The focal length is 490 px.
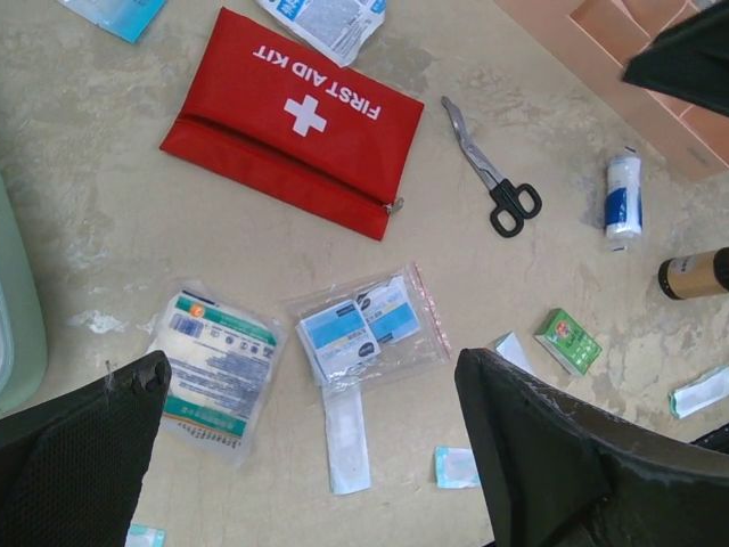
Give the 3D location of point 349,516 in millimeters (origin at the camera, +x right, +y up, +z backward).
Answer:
(-12, -188, -376)

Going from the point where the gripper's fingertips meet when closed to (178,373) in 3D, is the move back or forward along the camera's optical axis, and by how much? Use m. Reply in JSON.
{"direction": "forward", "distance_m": 0.194}

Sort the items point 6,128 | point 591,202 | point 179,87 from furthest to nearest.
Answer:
point 591,202, point 179,87, point 6,128

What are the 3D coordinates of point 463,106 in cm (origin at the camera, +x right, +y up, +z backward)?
(9.5, 16.1, -47.7)

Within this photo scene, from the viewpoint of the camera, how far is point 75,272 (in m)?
0.34

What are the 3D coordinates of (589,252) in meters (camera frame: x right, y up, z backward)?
(0.226, 0.021, -0.500)

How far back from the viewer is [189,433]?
1.061 ft

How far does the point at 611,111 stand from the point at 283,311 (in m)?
0.42

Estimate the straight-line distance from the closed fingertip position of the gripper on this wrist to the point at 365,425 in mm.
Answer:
263

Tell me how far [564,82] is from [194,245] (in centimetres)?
41.8

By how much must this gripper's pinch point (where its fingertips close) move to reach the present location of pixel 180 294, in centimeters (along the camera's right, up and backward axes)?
(-12.1, 1.1, -20.4)

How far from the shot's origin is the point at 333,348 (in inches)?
14.86

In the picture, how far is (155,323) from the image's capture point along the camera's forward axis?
0.35 metres

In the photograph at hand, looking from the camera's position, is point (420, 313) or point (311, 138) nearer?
point (311, 138)

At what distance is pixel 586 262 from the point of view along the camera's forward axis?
49.6cm

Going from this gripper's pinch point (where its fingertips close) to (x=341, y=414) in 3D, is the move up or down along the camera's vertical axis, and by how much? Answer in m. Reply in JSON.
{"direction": "down", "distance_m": 0.084}

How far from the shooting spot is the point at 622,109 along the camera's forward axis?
0.54 meters

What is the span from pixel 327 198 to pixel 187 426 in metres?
0.20

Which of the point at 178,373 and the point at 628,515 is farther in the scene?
the point at 178,373

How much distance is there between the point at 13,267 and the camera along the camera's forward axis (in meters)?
0.28

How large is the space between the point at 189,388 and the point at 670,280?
1.571ft

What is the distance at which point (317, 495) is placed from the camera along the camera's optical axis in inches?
14.58

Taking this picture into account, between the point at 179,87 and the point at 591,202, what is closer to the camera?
the point at 179,87

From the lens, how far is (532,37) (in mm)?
522

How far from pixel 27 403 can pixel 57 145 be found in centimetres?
18.4

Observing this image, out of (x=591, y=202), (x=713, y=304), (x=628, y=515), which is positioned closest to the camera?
(x=628, y=515)

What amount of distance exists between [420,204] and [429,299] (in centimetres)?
8.6
